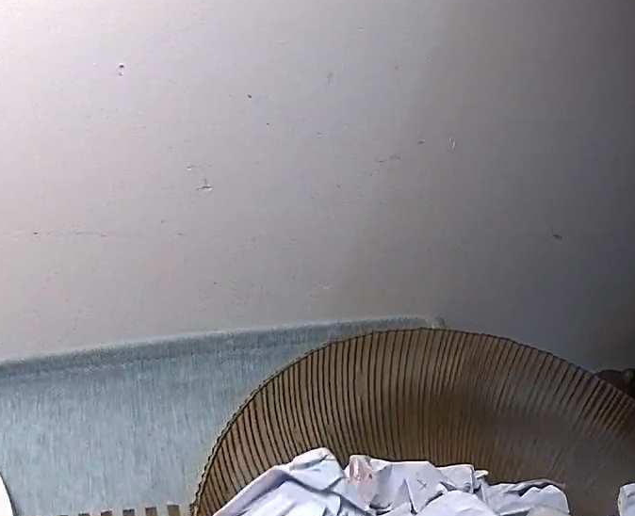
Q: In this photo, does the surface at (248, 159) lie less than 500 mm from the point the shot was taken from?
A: yes
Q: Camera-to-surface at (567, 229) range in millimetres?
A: 344
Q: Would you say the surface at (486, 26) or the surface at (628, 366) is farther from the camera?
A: surface at (628, 366)
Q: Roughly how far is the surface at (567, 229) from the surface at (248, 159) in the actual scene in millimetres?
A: 207
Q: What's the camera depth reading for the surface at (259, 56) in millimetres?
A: 237
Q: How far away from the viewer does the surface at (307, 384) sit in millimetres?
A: 242
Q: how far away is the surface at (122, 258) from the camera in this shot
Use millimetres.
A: 266
